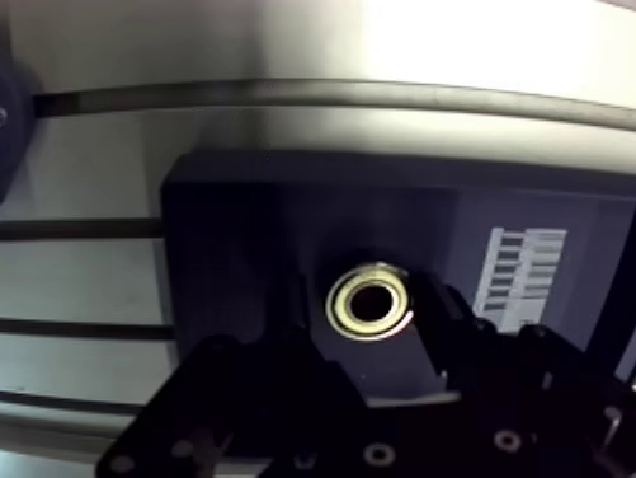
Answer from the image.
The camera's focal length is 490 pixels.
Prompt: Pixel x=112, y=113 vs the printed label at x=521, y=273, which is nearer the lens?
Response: pixel x=112, y=113

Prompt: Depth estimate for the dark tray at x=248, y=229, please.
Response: ~17.1 cm

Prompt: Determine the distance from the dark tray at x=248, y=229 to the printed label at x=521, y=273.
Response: ~11.2 cm

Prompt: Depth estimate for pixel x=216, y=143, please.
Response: ~16.4 cm

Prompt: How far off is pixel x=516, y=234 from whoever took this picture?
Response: ~18.1 cm

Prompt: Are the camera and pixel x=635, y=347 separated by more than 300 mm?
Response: no

